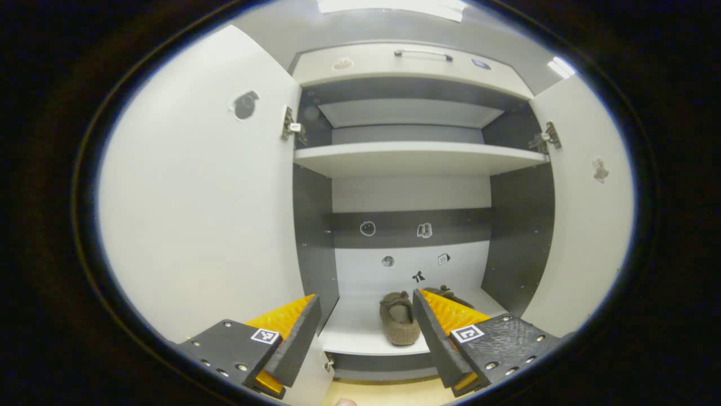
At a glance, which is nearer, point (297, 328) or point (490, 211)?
point (297, 328)

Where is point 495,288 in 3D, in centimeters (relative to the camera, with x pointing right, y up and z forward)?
(42.2, -30.0, 38.7)

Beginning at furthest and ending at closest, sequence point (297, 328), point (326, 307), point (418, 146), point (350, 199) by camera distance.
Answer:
point (350, 199), point (326, 307), point (418, 146), point (297, 328)

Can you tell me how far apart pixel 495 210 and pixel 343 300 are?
588 mm

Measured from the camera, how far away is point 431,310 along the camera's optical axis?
0.103 metres

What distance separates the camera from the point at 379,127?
0.513 metres

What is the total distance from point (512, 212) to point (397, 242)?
368mm

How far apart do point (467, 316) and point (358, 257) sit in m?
0.478

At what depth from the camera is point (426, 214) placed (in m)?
0.515

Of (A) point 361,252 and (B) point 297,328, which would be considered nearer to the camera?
(B) point 297,328

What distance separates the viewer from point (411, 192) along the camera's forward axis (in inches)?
20.54

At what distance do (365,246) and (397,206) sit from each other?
16.9 cm

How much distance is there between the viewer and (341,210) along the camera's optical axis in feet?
1.790

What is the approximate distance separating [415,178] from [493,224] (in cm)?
31.8

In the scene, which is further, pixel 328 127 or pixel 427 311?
pixel 328 127

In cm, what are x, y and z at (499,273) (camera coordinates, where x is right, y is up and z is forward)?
(43.0, -24.2, 39.4)

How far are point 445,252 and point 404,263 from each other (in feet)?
0.458

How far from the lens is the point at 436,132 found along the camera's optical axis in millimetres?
486

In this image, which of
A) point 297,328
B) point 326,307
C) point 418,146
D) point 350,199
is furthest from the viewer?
point 350,199

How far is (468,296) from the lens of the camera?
436 millimetres

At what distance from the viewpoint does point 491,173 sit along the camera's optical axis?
1.401 ft

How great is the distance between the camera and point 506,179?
0.395m

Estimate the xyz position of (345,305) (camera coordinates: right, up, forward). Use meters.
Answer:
(-0.047, -0.344, 0.464)
